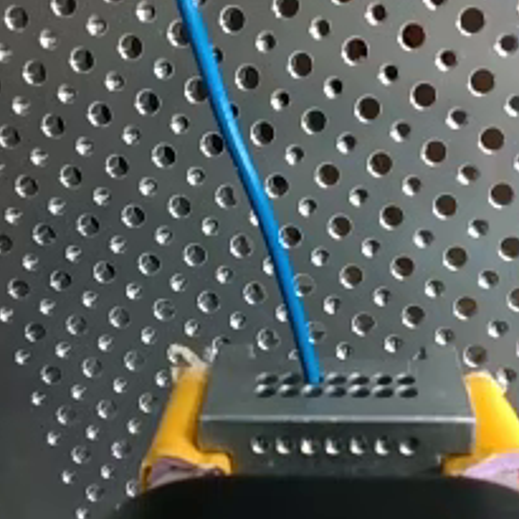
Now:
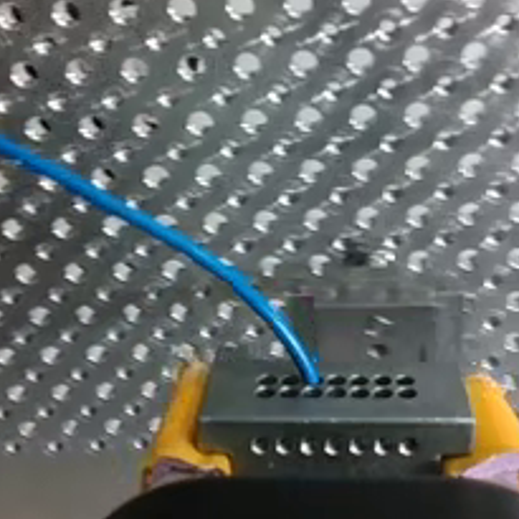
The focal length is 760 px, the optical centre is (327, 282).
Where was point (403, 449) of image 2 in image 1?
moved
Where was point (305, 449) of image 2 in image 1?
moved
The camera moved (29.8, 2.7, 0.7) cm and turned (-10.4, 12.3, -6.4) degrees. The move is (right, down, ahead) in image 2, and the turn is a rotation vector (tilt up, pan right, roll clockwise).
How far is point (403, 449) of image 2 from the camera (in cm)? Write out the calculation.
In image 1: it moved, so can't triangulate
Estimated depth: about 11.5 cm
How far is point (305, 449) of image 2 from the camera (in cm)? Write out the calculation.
In image 1: it moved, so can't triangulate
Estimated depth: about 11.4 cm
